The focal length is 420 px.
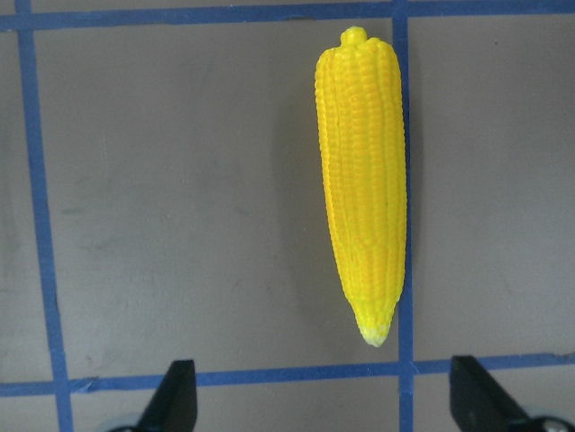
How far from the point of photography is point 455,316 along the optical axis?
28.7 centimetres

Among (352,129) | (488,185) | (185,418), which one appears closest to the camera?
(185,418)

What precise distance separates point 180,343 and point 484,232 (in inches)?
8.56

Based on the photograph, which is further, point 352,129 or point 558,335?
point 558,335

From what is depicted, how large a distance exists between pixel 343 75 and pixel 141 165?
138mm

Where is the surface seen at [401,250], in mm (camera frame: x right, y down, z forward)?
(66, 20, 244)

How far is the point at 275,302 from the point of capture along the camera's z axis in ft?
0.924

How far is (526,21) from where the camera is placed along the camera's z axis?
262 millimetres

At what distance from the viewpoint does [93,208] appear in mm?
269

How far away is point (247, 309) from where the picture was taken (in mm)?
281

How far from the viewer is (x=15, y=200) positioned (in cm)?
26.7

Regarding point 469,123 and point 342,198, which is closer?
point 342,198

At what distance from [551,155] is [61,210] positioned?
0.321m

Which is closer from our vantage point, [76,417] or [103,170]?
[103,170]

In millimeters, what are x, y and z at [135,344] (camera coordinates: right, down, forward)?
(-102, 87, 282)

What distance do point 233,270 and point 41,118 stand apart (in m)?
0.153

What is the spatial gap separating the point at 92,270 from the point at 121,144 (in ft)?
0.276

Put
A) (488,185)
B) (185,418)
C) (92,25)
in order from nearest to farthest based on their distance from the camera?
(185,418) → (92,25) → (488,185)

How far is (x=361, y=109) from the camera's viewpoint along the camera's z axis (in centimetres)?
22.0

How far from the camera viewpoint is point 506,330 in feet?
0.950

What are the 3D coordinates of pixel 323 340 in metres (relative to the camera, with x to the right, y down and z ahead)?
(0.024, 0.085, 0.286)

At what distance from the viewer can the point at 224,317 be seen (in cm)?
28.2

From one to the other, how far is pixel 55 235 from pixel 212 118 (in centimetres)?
12.7
